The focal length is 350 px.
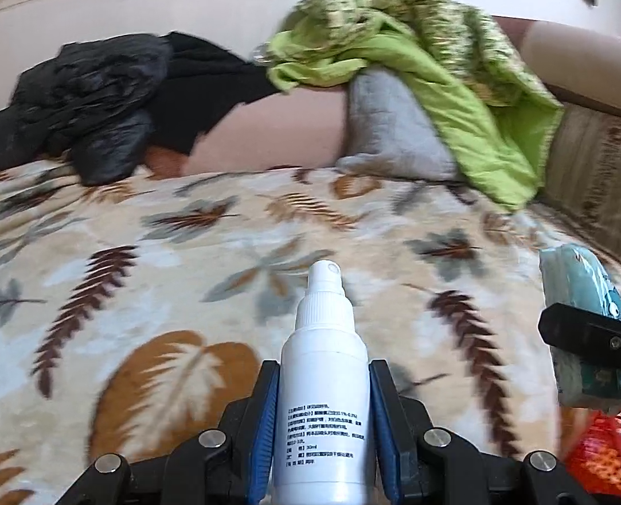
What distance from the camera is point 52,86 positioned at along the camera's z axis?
1.754ft

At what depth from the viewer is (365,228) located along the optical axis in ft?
1.671

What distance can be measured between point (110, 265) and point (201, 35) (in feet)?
2.584

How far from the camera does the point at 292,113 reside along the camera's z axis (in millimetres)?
771

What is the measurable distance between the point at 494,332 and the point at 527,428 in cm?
11.3

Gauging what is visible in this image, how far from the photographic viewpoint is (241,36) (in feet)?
2.871

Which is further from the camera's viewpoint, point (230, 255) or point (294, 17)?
point (294, 17)

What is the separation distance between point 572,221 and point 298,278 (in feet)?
2.279

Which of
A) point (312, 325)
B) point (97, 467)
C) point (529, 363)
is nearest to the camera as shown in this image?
point (97, 467)

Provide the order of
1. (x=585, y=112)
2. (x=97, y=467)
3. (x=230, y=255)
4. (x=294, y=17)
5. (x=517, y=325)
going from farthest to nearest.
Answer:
(x=294, y=17) → (x=585, y=112) → (x=230, y=255) → (x=517, y=325) → (x=97, y=467)

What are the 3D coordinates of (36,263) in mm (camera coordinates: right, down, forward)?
(-306, 5, 308)

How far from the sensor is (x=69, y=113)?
1.750 ft

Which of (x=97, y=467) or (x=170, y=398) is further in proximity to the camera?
(x=170, y=398)

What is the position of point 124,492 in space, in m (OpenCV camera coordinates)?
(-0.042, 0.051, 0.056)

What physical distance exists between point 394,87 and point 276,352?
0.719 metres

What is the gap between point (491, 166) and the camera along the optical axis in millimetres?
730

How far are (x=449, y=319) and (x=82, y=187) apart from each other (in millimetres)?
623

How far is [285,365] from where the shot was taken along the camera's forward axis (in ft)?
0.348

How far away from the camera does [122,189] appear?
1.829ft

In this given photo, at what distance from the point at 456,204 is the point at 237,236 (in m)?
0.449

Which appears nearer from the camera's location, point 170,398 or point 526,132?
point 170,398

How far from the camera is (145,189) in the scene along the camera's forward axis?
579 millimetres

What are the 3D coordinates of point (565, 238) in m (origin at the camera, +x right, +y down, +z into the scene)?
(0.527, -0.040, 0.597)
